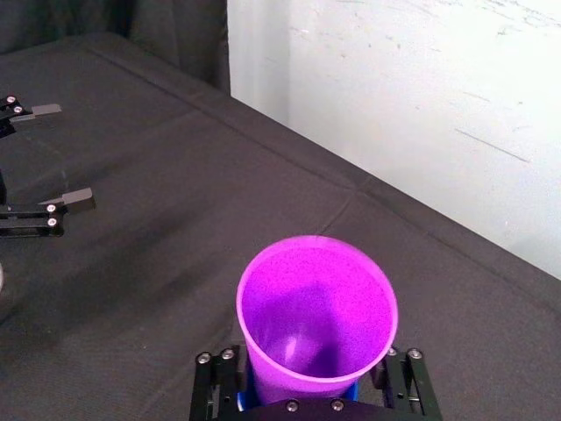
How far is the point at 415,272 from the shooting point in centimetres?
33.9

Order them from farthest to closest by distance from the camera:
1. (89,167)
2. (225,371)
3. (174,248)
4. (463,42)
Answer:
(463,42)
(89,167)
(174,248)
(225,371)

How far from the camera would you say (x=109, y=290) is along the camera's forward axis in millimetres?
305

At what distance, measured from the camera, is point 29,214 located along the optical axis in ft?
0.73

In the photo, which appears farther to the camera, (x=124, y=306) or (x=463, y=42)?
(x=463, y=42)

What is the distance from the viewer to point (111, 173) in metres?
0.40

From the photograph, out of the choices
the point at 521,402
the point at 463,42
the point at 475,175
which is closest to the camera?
the point at 521,402

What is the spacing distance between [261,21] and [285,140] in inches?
17.05

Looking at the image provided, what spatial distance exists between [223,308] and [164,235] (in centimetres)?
10.2

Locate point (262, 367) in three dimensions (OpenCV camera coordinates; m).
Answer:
(-0.009, 0.061, 0.139)

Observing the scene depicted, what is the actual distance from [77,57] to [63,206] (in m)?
0.47

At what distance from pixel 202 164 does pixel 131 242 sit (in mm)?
132

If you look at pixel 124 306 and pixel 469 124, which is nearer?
pixel 124 306

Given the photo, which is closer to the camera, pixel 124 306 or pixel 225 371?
pixel 225 371

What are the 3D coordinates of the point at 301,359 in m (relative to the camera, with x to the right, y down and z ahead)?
(0.009, 0.079, 0.190)

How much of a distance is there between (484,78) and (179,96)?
463mm

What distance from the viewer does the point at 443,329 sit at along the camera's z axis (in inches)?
11.90

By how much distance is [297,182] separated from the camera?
16.19 inches

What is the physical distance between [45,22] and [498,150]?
791mm

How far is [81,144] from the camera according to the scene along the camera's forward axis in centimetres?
43.0

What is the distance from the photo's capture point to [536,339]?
0.30 meters

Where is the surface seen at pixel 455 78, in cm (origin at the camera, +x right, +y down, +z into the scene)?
(27.4, -22.0, 54.7)

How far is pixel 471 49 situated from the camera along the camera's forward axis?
51.0 centimetres
